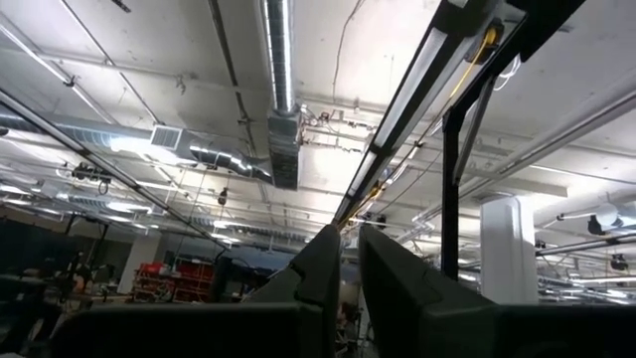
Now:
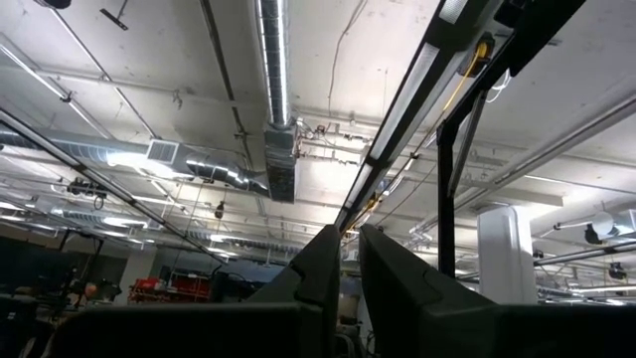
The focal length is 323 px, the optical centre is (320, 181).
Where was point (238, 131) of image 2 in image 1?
[241, 117]
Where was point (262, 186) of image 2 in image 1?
[266, 173]
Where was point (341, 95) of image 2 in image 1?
[346, 82]
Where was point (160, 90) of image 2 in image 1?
[163, 75]
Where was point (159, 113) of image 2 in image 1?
[162, 99]
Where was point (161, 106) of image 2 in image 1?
[164, 92]
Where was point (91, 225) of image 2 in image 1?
[96, 210]
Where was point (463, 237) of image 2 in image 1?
[466, 226]
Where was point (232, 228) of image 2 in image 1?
[234, 214]
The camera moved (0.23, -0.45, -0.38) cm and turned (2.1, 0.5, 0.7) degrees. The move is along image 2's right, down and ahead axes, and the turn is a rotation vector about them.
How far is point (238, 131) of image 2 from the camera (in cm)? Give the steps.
Match in image 1: (241, 117)
Lens distortion: small
Without the rotation = (241, 117) rotated by (-2.1, -0.5, -0.7) degrees = (238, 130)
Disparity in y = 130 - 131 = -1 px, too small to triangulate
Estimated depth ≈ 353.7 cm
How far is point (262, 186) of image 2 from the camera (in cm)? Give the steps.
Match in image 1: (266, 173)
Lens distortion: small
Without the rotation = (266, 173) rotated by (-2.1, -0.5, -0.7) degrees = (263, 186)
Disparity in x = 263 - 262 = 1 px, too small to triangulate
Estimated depth ≈ 422.7 cm
